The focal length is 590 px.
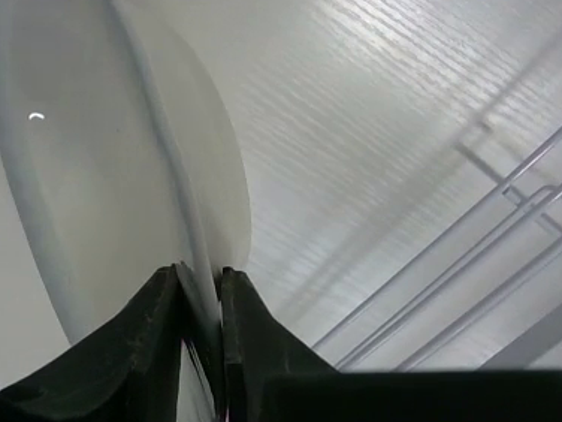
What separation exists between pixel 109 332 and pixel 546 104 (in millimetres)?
216

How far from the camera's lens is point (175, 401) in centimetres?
12.4

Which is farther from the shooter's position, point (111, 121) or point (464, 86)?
point (464, 86)

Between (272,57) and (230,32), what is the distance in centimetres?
2.0

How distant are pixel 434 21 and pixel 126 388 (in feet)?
0.66

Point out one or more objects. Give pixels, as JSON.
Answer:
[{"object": "glass plate", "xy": [88, 145]}]

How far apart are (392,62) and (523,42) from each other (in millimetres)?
51

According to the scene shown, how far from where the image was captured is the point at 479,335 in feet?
1.02

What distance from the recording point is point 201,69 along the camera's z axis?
0.23 m

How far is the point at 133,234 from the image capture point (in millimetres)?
194

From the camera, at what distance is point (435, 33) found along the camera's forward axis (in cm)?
23.3

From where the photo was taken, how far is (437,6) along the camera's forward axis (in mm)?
227

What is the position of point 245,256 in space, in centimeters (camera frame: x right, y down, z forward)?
(-1.7, 2.1, 27.0)

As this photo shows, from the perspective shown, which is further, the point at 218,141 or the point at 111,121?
the point at 218,141

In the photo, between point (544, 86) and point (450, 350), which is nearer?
point (544, 86)

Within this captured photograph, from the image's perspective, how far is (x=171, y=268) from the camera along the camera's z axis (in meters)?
0.14

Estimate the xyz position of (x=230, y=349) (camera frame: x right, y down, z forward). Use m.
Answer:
(-0.008, 0.021, 0.090)

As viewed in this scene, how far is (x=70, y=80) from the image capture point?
7.95 inches
